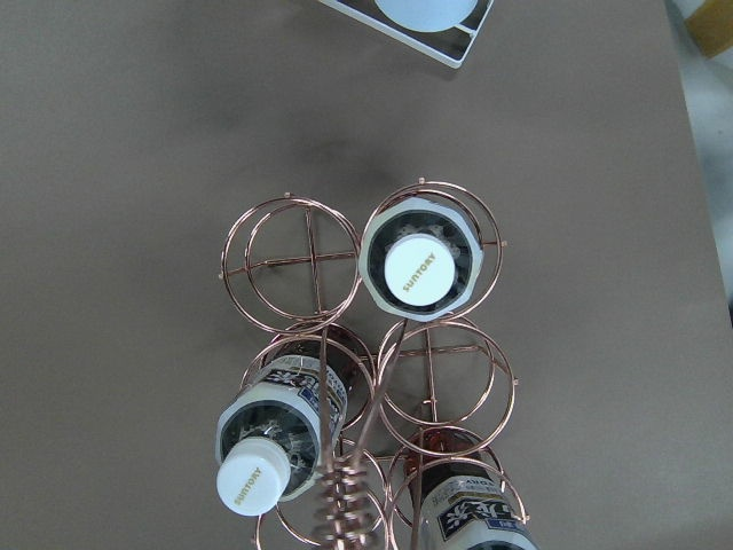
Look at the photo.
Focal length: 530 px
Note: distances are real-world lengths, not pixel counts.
Pixel 648,307 to pixel 501,142, how far?

18.0 cm

Estimate how far pixel 450,361 lies from pixel 286,171 in the physical scene.

20.6 cm

Given 78 cm, is pixel 173,246 nearer the camera than that? Write 1 for yes and 0 for no.

1

does pixel 501,142 sit further than 20 cm away from the lens
Write 1 for yes and 0 for no.

1

Depth estimate for pixel 286,171, please.

43.3 cm

Please compute the straight-line distance between pixel 286,30 and pixel 173,246.

19.7 cm

